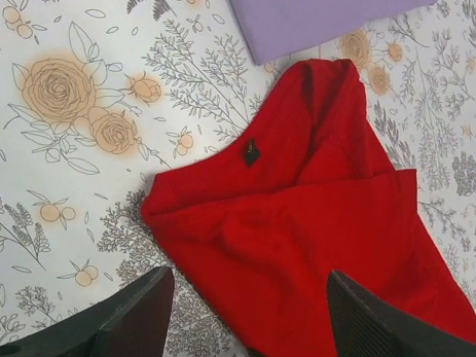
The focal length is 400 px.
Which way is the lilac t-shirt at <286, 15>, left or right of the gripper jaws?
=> Right, I think.
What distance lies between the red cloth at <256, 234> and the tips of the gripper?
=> The red cloth at <256, 234> is 6.7 in away.
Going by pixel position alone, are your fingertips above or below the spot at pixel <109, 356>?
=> The fingertips appear above the spot at pixel <109, 356> in the shot.
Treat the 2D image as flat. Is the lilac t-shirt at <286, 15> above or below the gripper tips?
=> In the 2D image, the lilac t-shirt at <286, 15> is above the gripper tips.
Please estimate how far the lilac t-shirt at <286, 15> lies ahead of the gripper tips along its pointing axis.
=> Still 9.9 in.
